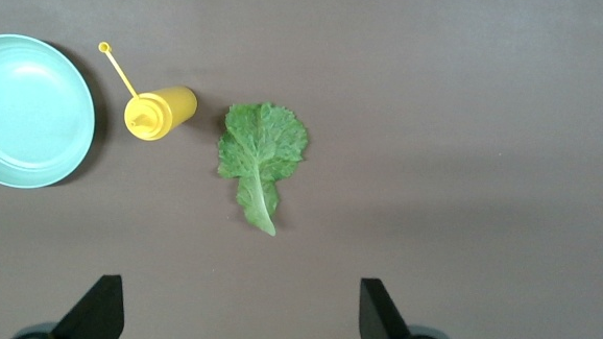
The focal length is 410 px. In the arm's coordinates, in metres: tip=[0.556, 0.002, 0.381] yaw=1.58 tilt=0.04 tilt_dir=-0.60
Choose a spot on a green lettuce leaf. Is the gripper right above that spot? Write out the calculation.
Green lettuce leaf: at (263, 143)
Spot straight below the gripper: (266, 145)
Error right in the image ≈ -0.004 m
Error up in the image ≈ 0.003 m
Image right, in the arm's axes = (cos(yaw), sin(yaw)) = (cos(1.58), sin(1.58)) = (-0.009, 1.000)
Image up, in the arm's axes = (-sin(yaw), cos(yaw)) = (-1.000, -0.009)
Move = error right · image right + error up · image up = -0.004 · (-0.009, 1.000) + 0.003 · (-1.000, -0.009) = (-0.003, -0.004) m
Target = tip + move = (0.556, 0.002) + (-0.003, -0.004) = (0.553, -0.002) m
Length of the move = √((-0.003)² + (-0.004)²) = 0.005 m
Lined up (within 0.02 m)? 0.005 < 0.02, so yes
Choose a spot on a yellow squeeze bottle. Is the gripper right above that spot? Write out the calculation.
Yellow squeeze bottle: at (154, 113)
Spot straight below the gripper: (266, 145)
Error right in the image ≈ -0.103 m
Error up in the image ≈ 0.054 m
Image right, in the arm's axes = (cos(yaw), sin(yaw)) = (cos(1.58), sin(1.58)) = (-0.009, 1.000)
Image up, in the arm's axes = (-sin(yaw), cos(yaw)) = (-1.000, -0.009)
Move = error right · image right + error up · image up = -0.103 · (-0.009, 1.000) + 0.054 · (-1.000, -0.009) = (-0.053, -0.103) m
Target = tip + move = (0.556, 0.002) + (-0.053, -0.103) = (0.503, -0.101) m
Length of the move = √((-0.053)² + (-0.103)²) = 0.116 m
Lined up (within 0.02 m)? 0.116 ≥ 0.02, so no
